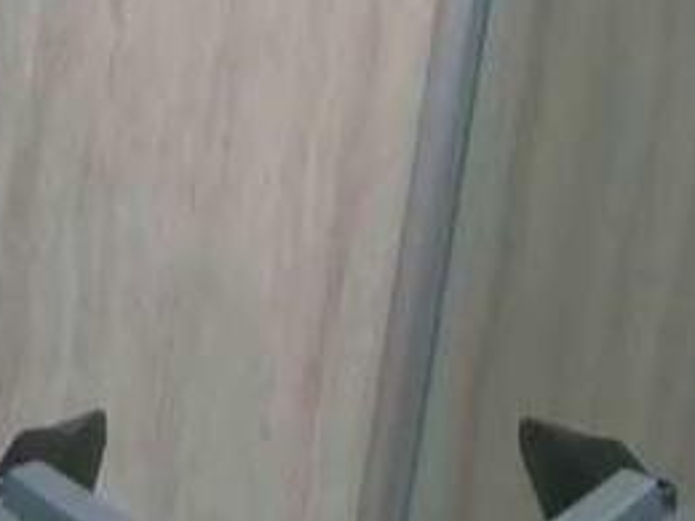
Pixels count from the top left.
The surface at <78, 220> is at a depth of 27 in.
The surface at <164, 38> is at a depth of 28 in.
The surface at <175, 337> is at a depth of 30 in.
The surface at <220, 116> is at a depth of 30 in.
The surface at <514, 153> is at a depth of 34 in.
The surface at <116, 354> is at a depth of 29 in.
